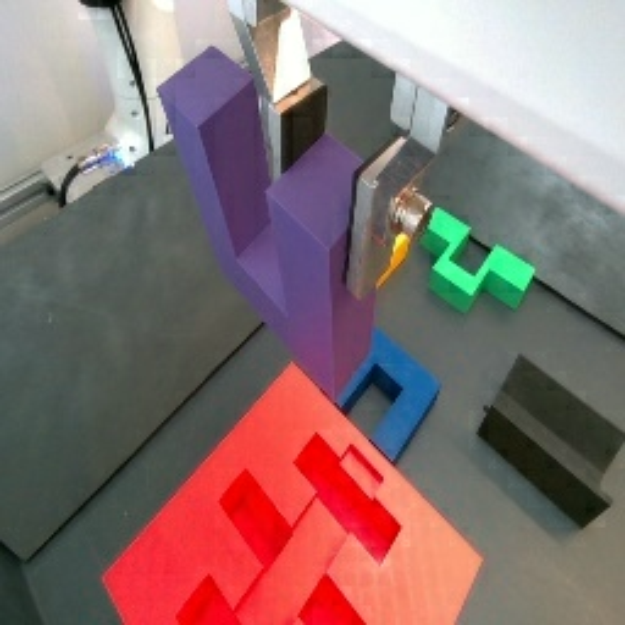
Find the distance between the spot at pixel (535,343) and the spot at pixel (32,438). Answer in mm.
Around 599 millimetres, point to point.
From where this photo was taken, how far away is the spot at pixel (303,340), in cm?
Looks like 19.1 centimetres.
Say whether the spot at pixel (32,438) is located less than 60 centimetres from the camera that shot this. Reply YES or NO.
YES
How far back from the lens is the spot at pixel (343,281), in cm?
Its depth is about 14.5 centimetres.
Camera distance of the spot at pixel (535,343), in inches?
It's 20.1 inches away.
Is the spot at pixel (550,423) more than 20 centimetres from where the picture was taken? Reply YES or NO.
YES
